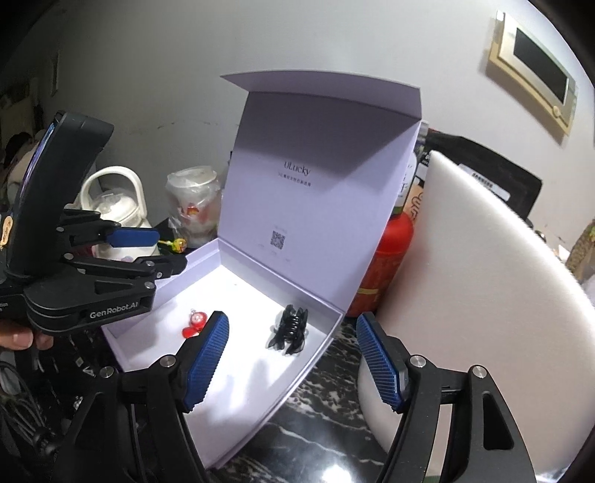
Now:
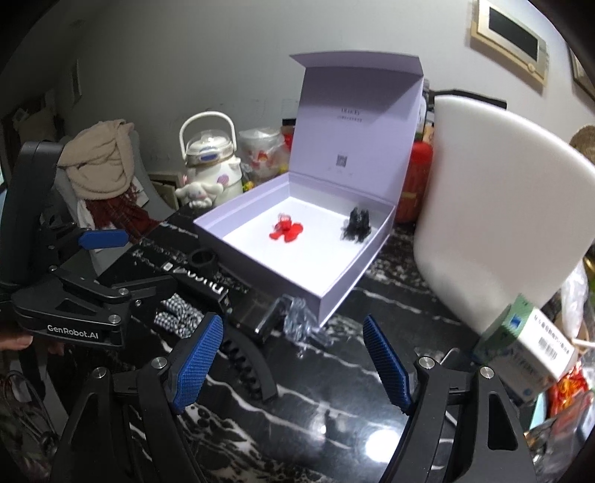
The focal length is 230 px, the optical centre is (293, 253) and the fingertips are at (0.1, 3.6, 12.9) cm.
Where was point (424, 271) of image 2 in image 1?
[365, 401]
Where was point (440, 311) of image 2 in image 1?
[371, 453]
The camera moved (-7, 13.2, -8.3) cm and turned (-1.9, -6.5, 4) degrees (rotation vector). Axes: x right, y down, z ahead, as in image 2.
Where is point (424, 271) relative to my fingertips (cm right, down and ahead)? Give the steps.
Match in image 1: (365, 401)
Lens distortion: too large to triangulate
Estimated depth ~ 28.9 cm
Right of the camera ~ 18.7 cm
Down from the camera ~ 2.5 cm
Offset = (right, down, depth) - fingertips = (18.7, 2.5, 28.9) - (0.1, 3.6, 12.9) = (18.6, -1.1, 16.0) cm
If I closed now, would that point be between the fingertips? no
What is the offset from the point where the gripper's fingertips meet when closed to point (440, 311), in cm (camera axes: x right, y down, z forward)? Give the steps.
Match in image 1: (371, 453)
Lens distortion: too large to triangulate
Estimated depth ~ 24.8 cm
Right of the camera ~ 19.2 cm
Down from the camera ~ 7.5 cm
Offset = (right, down, depth) - fingertips = (19.2, 7.5, 24.8) - (0.1, 3.6, 12.9) = (19.1, 3.9, 11.9) cm
If I closed now, would that point be between the fingertips? no
